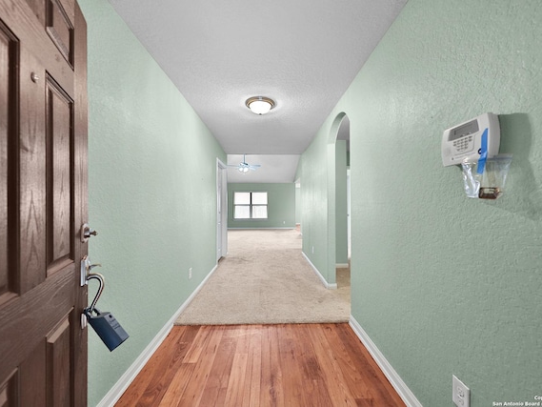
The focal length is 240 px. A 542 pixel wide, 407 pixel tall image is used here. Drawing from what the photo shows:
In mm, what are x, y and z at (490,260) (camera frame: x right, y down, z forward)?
(831, 217, 925)

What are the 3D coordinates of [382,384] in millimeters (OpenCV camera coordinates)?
(719, 1170, 1571)

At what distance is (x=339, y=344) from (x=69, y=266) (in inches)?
78.1

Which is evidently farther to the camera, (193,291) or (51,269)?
(193,291)

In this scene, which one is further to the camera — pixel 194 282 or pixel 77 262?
pixel 194 282

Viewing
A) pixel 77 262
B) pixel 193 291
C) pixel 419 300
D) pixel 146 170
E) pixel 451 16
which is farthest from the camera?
pixel 193 291

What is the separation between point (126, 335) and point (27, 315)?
342mm

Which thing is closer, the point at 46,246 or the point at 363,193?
the point at 46,246

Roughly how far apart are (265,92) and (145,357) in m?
2.54

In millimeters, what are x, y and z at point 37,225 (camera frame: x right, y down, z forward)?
(-602, 56, 619)

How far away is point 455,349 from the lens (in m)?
1.09

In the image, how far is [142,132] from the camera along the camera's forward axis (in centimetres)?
175

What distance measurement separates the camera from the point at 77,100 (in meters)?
0.84

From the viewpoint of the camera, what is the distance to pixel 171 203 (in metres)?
2.30

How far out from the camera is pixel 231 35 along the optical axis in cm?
165

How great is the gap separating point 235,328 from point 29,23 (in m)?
2.35

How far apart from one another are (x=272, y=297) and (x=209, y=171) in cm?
213

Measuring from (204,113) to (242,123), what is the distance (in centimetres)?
59

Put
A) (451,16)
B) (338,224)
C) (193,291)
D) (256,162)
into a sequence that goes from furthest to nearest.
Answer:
(256,162), (338,224), (193,291), (451,16)

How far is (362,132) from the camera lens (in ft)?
6.89

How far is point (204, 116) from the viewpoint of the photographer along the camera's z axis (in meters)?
3.16

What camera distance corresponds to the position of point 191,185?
9.62 feet

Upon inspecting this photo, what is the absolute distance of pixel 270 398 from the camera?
146cm
